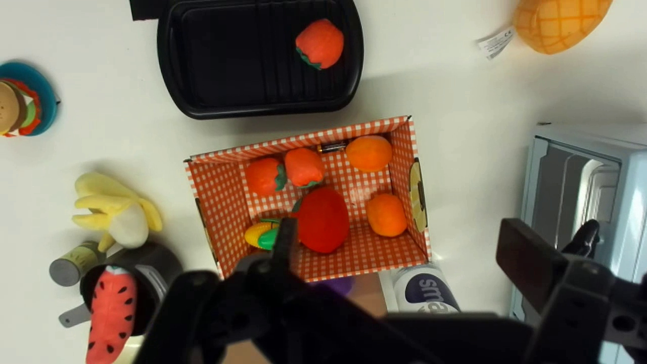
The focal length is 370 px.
> which one closer to camera, the point at (37, 343) or the basket near (364, 259)?
The basket near (364, 259)
> How far into the scene is the corn plush toy near (259, 236), counting from the camera?
504 millimetres
> how far the white table near (472, 177) from the corn plush toy near (259, 236)
308 millimetres
